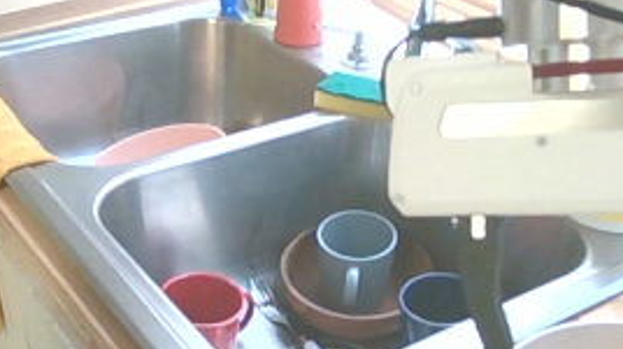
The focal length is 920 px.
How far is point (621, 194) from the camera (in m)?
0.428
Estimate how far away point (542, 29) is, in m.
0.407
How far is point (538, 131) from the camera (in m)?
0.438
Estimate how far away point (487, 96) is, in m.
0.447
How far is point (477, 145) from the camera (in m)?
0.451
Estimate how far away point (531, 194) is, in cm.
44.6
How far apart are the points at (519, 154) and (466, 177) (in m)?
0.028
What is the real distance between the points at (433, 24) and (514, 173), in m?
0.086
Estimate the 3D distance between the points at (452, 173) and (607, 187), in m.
0.074
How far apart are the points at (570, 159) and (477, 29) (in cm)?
8.0
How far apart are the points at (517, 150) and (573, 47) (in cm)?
5.4
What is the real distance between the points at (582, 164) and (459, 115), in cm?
6.4
